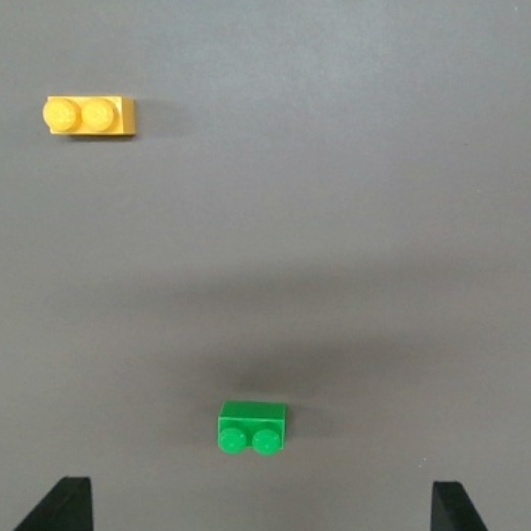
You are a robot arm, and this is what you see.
Set the gripper width for the green two-stud brick: how wide is it? Roughly is fine.
Answer: Something like 63 millimetres.
What's the distance from my viewpoint to the yellow block? Roughly is fine.
Answer: 469 millimetres from the camera.
At what distance from the camera does the green two-stud brick appear? Roughly is fine.
Answer: It's roughly 537 millimetres from the lens.
